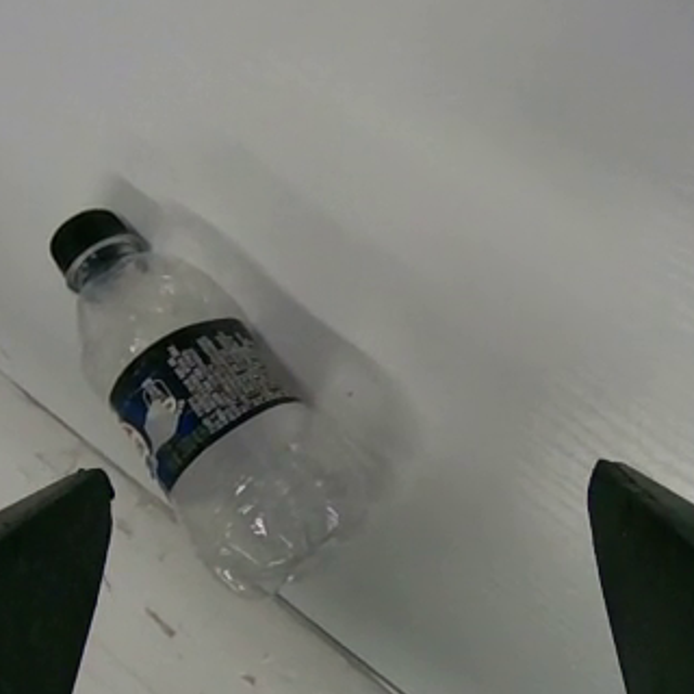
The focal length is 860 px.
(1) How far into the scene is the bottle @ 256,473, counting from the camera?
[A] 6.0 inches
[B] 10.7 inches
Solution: [B]
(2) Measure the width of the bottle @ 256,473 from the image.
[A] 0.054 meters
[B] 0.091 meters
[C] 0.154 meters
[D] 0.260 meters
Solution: [A]
